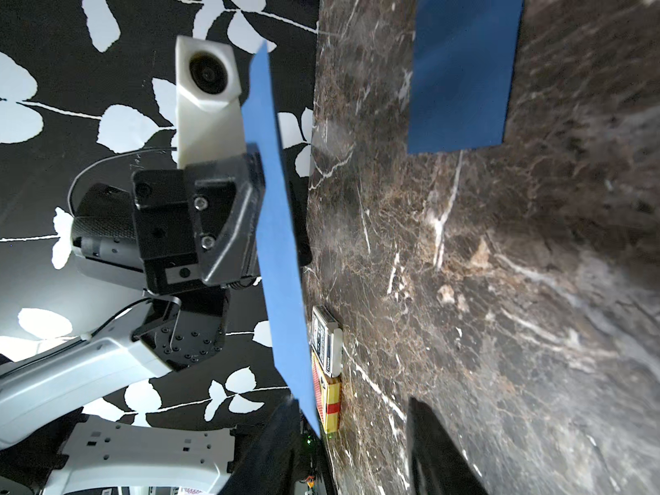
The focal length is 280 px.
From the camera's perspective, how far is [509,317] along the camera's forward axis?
129mm

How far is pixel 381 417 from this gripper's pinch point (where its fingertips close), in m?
0.194

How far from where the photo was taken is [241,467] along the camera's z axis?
0.065 metres

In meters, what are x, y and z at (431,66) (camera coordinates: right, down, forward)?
(0.060, -0.099, 0.161)

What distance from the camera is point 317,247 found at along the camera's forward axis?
1.724ft

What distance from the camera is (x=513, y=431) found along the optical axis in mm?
124

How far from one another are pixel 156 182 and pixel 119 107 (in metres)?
0.533

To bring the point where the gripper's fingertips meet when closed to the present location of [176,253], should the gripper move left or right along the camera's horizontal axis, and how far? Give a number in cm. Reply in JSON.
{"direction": "left", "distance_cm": 9.6}

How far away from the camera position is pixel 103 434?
14.06 inches

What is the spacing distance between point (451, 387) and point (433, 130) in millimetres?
146

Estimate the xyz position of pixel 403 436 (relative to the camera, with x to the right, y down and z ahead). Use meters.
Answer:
(0.060, 0.142, 0.217)

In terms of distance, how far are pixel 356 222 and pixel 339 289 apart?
101 millimetres

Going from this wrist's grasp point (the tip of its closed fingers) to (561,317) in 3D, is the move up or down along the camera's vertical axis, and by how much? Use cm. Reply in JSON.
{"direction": "up", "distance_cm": 2.7}

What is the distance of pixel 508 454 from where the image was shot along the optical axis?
12.6cm

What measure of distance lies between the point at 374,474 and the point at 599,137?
1.005 ft

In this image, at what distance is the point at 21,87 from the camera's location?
0.519 metres

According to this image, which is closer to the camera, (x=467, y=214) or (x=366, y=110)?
(x=467, y=214)

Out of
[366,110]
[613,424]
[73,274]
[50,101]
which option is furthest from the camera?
[73,274]

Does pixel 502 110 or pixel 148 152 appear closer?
pixel 502 110

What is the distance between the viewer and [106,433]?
0.359 m

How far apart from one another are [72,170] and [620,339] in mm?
773

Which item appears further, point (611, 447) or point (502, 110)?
point (502, 110)

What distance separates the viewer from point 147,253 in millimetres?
162

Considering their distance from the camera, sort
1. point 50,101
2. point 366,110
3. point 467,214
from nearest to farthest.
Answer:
point 467,214, point 366,110, point 50,101

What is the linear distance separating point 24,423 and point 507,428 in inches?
15.63

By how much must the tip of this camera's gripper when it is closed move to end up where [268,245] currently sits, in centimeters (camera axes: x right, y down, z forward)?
(-3.3, -5.4, 2.8)

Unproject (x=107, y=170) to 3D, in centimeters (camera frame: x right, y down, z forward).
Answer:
(-43.2, -14.1, 57.8)
